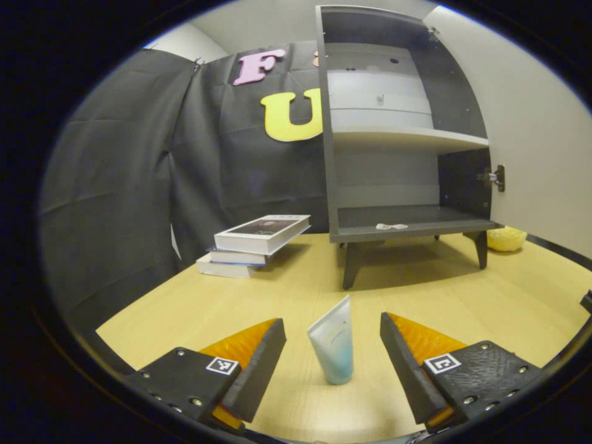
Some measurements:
**How far does the camera sit from the surface at (393, 114)? Round it.**
about 0.50 m

**Distance from camera: which is greater, the surface at (221, 266) or the surface at (476, 310)?**
the surface at (221, 266)

**What's the depth of the surface at (377, 309) in this frame? Round it.**
about 0.29 m

**So how far away from us is the surface at (323, 252) in this picture? Round it.**
about 0.60 m

**Under 2 m from the camera, the surface at (269, 193)?**
yes

**Say the depth of the surface at (467, 145). Round it.**
about 0.27 m

